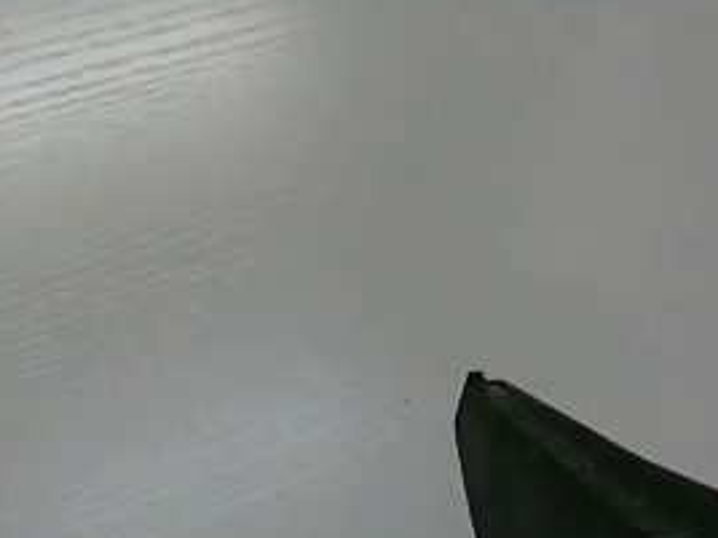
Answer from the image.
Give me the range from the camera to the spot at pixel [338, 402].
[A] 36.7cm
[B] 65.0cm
A

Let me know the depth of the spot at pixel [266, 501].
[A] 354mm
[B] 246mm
A

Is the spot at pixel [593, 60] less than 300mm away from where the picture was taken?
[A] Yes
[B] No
B

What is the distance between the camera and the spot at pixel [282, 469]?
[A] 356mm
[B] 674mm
A

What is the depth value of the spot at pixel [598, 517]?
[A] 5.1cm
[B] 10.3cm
B

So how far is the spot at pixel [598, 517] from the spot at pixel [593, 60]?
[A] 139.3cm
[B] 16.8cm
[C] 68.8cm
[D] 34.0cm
D

